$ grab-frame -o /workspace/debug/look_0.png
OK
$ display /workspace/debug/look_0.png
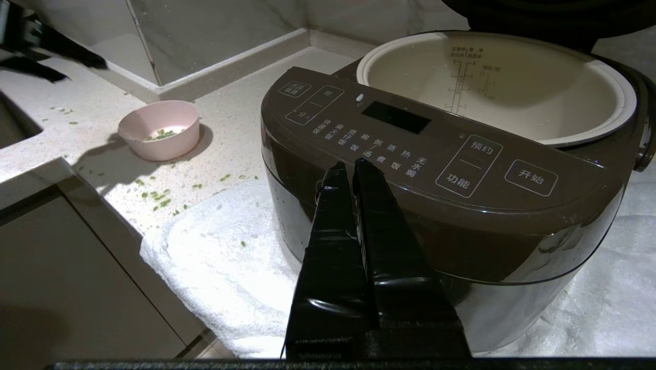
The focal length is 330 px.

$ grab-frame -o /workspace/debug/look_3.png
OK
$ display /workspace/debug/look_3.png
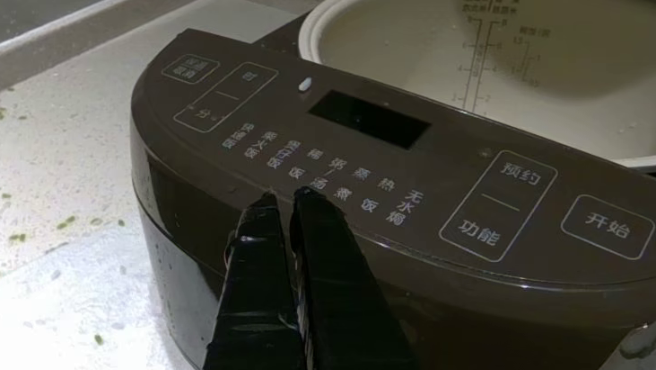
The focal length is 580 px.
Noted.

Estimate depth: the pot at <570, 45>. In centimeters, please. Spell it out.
forty-two centimetres

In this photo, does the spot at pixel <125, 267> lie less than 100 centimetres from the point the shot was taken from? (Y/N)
Y

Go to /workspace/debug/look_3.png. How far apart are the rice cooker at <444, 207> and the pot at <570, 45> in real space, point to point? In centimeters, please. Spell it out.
twenty-nine centimetres

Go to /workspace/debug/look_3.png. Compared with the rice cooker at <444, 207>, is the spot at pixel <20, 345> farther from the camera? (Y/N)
Y

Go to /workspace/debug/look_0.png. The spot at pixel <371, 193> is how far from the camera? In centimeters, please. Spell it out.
twelve centimetres

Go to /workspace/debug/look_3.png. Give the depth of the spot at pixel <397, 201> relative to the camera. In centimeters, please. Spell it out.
eighteen centimetres

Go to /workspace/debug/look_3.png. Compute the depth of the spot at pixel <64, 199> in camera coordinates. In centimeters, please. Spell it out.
forty-six centimetres

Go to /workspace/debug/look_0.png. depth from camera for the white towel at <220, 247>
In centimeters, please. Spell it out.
thirty-seven centimetres

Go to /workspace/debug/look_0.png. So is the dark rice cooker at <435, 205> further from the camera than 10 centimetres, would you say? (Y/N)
Y

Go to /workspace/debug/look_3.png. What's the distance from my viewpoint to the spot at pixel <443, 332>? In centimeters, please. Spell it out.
sixteen centimetres

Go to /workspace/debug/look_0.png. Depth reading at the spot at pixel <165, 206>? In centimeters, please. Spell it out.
forty-three centimetres

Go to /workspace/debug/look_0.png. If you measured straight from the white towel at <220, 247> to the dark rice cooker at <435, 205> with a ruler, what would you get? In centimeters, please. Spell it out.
twenty-eight centimetres

